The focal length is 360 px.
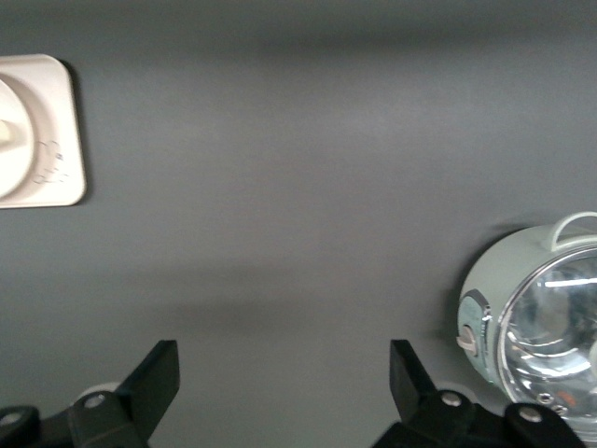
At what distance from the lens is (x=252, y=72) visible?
1.711ft

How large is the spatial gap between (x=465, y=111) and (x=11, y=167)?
2.298 ft

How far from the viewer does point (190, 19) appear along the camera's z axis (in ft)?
1.692

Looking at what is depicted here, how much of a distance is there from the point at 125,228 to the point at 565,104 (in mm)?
677

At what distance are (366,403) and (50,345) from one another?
54.6cm

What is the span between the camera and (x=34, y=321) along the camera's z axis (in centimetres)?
61.0

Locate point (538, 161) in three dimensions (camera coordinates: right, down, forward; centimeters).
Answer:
(34.1, -9.3, 51.4)

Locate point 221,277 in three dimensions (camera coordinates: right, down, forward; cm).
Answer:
(-12.7, 8.3, 57.6)

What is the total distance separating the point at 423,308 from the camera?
1.842 ft

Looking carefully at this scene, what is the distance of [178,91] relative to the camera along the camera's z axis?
53.3cm

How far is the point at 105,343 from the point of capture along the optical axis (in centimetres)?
60.8

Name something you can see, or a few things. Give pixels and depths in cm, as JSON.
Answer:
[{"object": "tray", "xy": [64, 121], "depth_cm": 55.0}, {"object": "plate", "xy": [18, 159], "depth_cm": 56.5}]

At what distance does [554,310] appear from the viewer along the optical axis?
0.510 m

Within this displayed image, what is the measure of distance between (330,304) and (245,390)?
210 mm

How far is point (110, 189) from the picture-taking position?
0.565m

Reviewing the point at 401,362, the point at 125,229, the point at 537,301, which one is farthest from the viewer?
the point at 125,229

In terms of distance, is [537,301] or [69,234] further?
[69,234]

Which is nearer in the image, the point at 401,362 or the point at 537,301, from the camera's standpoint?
the point at 401,362
